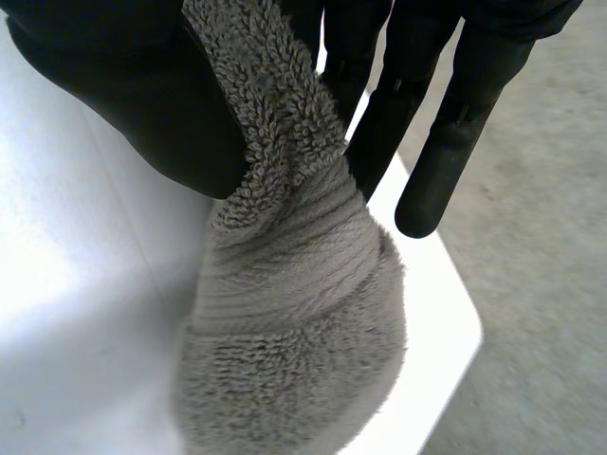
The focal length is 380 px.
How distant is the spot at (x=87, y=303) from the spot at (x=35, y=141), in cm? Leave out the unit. 12.8
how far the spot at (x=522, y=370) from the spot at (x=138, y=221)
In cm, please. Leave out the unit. 69.5
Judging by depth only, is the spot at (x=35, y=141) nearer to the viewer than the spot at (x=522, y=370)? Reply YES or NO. YES.
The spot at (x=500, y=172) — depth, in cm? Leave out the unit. 61.8
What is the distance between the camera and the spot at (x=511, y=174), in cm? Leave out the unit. 60.8
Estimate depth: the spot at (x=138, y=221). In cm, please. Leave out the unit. 30.8
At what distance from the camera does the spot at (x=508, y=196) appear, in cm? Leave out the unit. 61.8
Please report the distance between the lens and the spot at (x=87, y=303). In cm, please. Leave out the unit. 26.5
